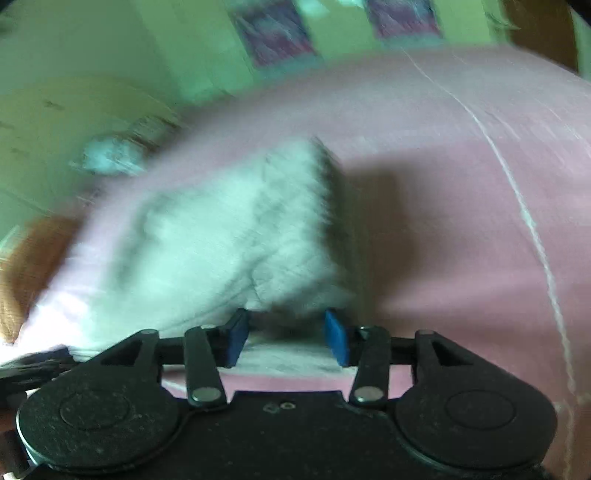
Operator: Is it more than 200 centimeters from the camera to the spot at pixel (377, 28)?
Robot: No.
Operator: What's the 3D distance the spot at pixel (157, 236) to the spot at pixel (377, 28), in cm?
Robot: 158.5 centimeters.
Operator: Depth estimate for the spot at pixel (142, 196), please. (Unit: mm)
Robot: 547 millimeters.
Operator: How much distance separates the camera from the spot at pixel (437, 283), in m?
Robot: 0.163 meters.
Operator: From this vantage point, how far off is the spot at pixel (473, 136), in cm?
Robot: 24.8 centimeters.
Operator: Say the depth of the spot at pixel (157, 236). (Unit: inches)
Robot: 11.5 inches.
